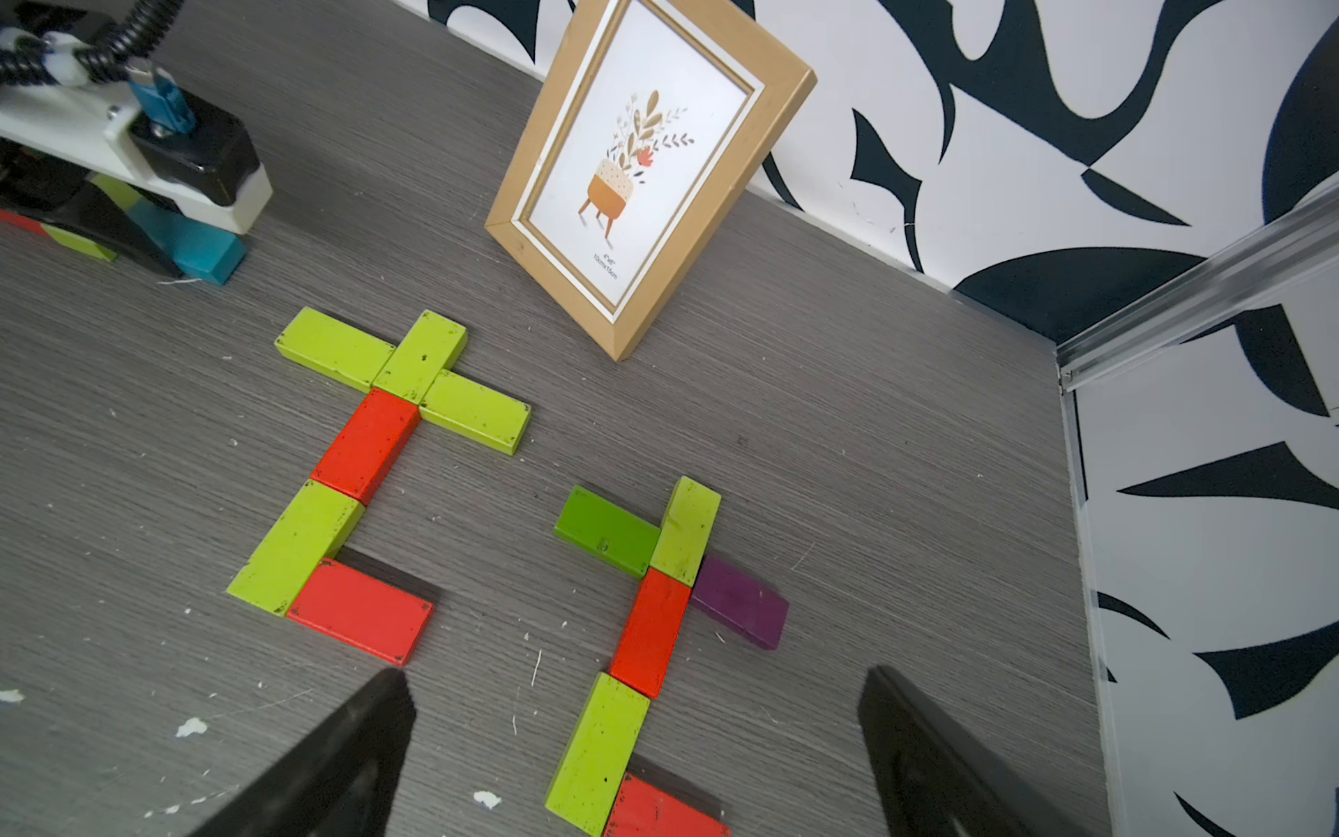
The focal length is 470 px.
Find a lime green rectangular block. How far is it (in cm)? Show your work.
Position in the image: (337, 350)
Opposite edges: (321, 373), (345, 323)
Apparent span = sqrt((345 - 321)^2 + (373 - 323)^2) = 55 px
Physical span: about 3.2 cm
Depth = focal length * physical span / apparent span = 470 * 3.2 / 55 = 27.3 cm
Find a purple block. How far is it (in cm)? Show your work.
Position in the image: (732, 597)
Opposite edges: (697, 576), (783, 628)
Apparent span = sqrt((783 - 697)^2 + (628 - 576)^2) = 100 px
Physical span: about 6.0 cm
Depth = focal length * physical span / apparent span = 470 * 6.0 / 100 = 28.2 cm
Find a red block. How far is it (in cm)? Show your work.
Position in the image: (356, 608)
Opposite edges: (304, 586), (418, 636)
Apparent span = sqrt((418 - 304)^2 + (636 - 586)^2) = 124 px
Physical span: about 6.1 cm
Depth = focal length * physical span / apparent span = 470 * 6.1 / 124 = 23.1 cm
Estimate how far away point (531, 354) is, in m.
0.331
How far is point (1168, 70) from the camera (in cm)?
32.7
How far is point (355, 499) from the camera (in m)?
0.251
